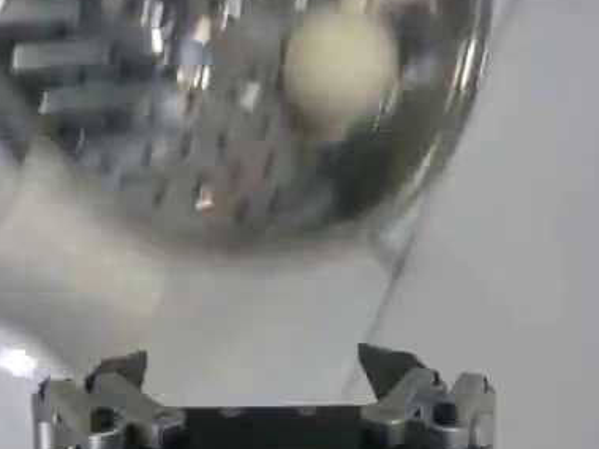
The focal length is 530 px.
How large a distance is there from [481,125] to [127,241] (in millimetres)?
402

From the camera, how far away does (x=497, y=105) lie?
1.976 feet

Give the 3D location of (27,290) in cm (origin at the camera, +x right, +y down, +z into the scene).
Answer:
(-20.0, 4.8, 36.1)

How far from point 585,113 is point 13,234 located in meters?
0.62

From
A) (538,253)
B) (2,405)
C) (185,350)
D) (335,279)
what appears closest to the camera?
(2,405)

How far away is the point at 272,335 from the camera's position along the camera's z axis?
479 mm

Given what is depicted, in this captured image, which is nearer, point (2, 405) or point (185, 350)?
point (2, 405)

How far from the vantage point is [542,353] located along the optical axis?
0.61 m

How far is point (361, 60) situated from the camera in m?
0.35

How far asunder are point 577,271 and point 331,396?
0.33 m

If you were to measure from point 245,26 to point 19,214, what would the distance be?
0.679 ft

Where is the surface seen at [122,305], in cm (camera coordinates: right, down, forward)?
(-14.1, 6.5, 40.2)

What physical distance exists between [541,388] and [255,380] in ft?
1.09

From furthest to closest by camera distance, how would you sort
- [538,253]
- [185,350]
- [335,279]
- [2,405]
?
[538,253]
[335,279]
[185,350]
[2,405]

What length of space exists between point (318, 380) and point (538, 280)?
276 millimetres

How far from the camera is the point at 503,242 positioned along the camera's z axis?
0.58 m

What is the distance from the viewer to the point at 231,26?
32.4 centimetres

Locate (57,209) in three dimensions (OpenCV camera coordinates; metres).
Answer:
(-0.181, -0.011, 0.373)

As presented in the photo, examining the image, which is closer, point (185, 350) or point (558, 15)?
point (185, 350)

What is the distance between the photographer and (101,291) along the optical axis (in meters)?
0.39

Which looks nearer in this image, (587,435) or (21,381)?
(21,381)

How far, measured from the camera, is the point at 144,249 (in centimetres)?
41.1

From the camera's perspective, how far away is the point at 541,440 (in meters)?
0.59
